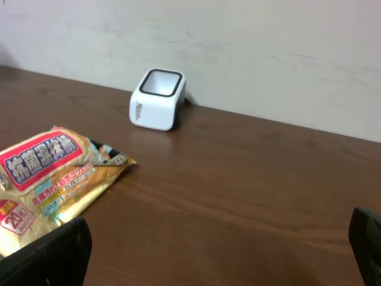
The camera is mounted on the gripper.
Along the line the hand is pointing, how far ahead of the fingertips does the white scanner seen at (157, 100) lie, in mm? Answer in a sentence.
The white scanner seen at (157, 100) lies ahead of the gripper tips, along the gripper axis, by 387 millimetres.
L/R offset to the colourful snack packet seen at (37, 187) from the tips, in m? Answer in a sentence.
In the left-right direction, the colourful snack packet seen at (37, 187) is displaced from the claw by 0.183 metres left.
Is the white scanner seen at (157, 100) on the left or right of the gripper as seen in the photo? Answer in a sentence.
In the photo, the white scanner seen at (157, 100) is found to the left of the gripper.
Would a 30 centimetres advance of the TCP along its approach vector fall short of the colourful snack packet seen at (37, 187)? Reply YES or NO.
NO.
